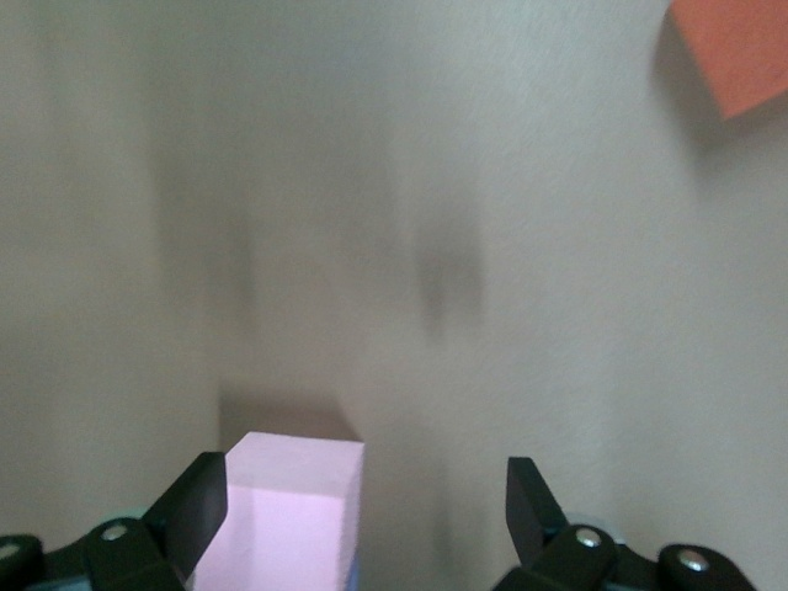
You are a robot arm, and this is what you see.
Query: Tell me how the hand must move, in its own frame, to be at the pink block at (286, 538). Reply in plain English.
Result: The fingertips will meet the pink block at (286, 538) after a gripper-frame move of 1.4 in to the left, 1.4 in down and 0.9 in forward.
